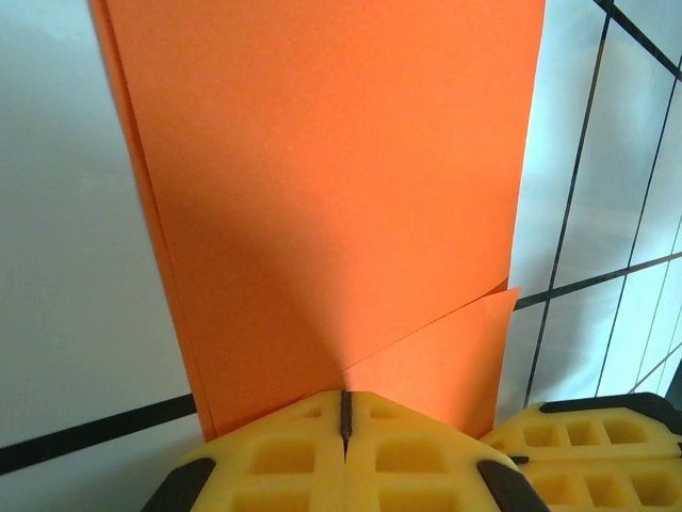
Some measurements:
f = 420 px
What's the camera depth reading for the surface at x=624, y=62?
Roughly 0.16 m

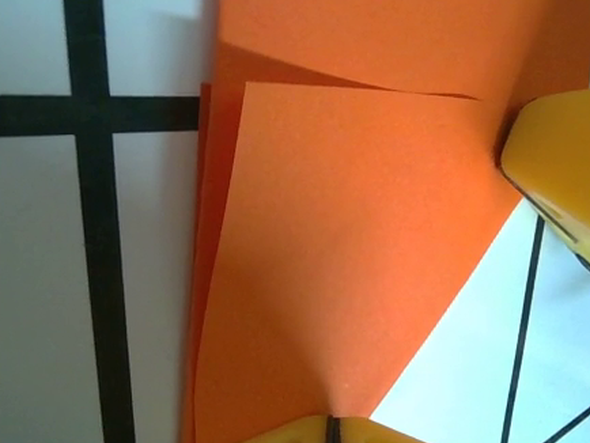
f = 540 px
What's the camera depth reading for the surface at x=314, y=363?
Roughly 0.09 m

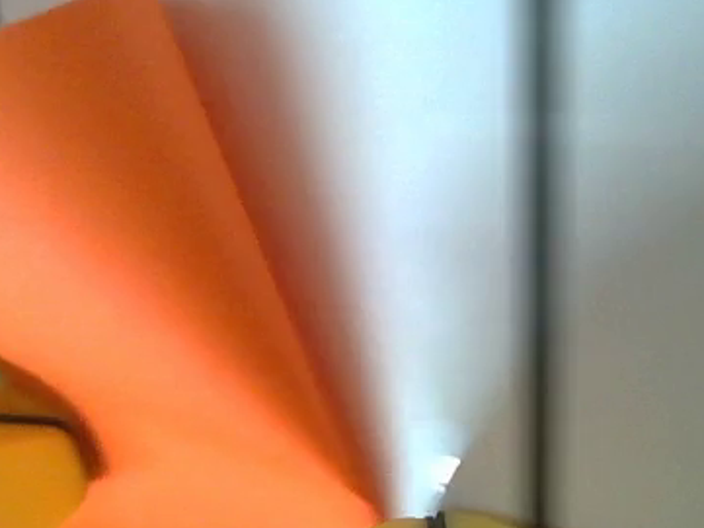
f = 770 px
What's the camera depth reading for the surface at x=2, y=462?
Roughly 0.13 m

